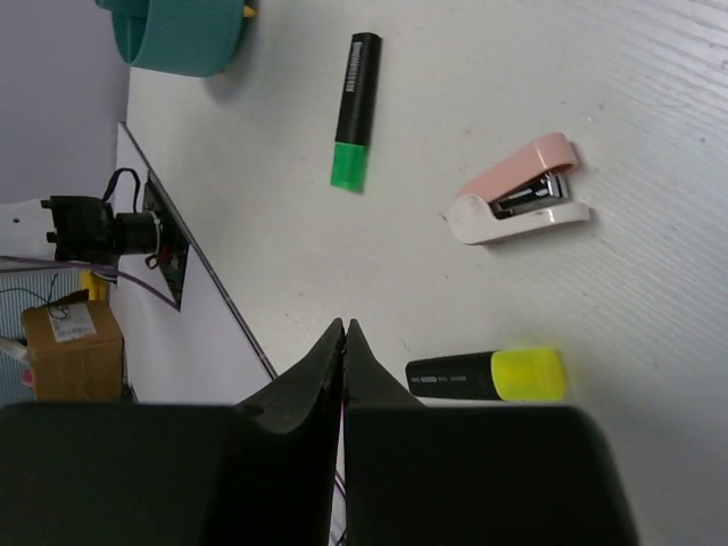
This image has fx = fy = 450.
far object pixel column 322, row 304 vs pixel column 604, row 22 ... Pixel column 322, row 304.
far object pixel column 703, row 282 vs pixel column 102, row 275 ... Pixel column 102, row 275.
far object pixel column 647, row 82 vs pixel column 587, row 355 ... Pixel column 587, row 355.
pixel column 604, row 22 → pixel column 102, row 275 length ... 1.05m.
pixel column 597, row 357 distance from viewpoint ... 0.21m.
